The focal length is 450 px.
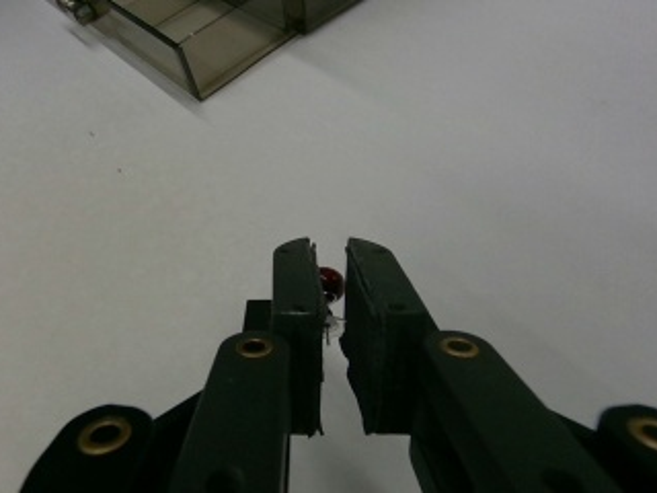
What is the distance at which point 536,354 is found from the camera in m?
0.140

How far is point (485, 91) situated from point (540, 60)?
0.118 feet

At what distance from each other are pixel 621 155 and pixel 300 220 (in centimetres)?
12.8

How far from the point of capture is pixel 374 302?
81 millimetres

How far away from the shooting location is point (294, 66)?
230mm

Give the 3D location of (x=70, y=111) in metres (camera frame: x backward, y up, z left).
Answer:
(-0.220, 0.070, 0.134)

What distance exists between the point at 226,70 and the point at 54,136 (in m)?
0.092

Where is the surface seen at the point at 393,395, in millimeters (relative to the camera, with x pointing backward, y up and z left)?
(-78, -25, -11)

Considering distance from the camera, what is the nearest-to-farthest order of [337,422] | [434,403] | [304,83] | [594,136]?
[434,403]
[337,422]
[594,136]
[304,83]

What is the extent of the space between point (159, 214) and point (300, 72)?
10.5cm

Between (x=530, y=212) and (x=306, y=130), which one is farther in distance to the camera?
(x=306, y=130)

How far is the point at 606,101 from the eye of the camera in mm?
203

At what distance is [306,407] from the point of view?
0.077 metres

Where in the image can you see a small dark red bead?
(329,278)

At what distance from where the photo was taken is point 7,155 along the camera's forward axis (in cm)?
20.4

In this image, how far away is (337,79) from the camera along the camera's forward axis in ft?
0.730

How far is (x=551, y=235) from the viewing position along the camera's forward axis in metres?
0.164

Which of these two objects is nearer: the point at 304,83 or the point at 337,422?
the point at 337,422
